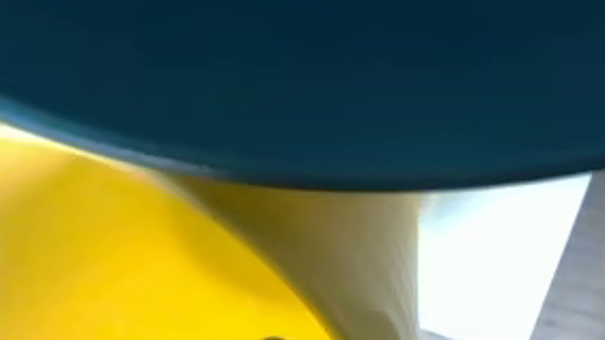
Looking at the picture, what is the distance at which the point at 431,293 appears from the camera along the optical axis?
158 mm

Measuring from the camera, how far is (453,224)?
15.3 cm

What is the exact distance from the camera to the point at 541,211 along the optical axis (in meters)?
0.148

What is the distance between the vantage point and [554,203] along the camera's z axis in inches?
5.78

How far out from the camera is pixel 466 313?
158mm
